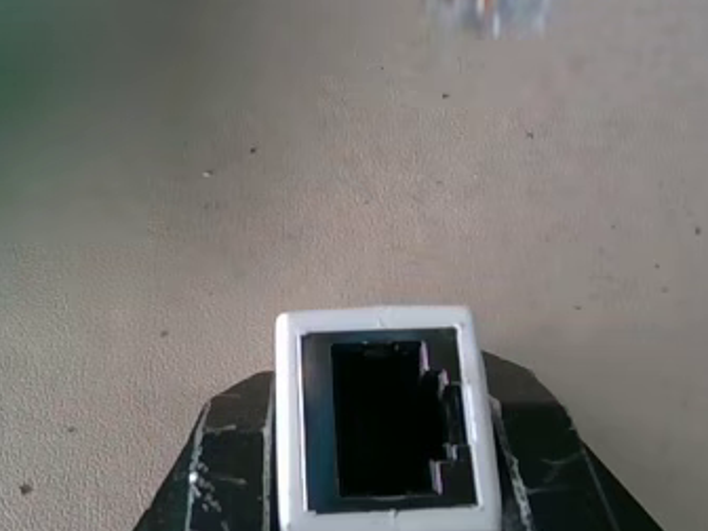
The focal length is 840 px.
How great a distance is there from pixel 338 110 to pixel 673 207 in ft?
0.163

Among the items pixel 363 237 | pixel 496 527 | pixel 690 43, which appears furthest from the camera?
pixel 690 43

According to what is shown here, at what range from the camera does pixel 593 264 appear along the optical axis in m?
0.116

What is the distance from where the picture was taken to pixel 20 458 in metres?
0.098

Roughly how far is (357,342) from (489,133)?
59 mm

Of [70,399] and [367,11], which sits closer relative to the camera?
[70,399]

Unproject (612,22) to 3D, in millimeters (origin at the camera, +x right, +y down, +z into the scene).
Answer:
(40, -38, 138)

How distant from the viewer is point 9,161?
0.120 metres

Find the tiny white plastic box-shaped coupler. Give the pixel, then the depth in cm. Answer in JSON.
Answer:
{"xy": [386, 449], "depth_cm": 7.9}

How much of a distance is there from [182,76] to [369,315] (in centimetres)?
6.7

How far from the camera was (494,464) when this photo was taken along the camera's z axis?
0.233ft

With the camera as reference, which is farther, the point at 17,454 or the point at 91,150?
the point at 91,150

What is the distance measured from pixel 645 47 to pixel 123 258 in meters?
0.086

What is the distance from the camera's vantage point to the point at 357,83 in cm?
13.0

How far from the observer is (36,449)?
9.8 cm

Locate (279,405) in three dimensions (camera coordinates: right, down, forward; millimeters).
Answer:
(-7, 12, 73)

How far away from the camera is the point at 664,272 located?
116mm

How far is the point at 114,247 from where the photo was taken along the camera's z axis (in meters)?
0.113
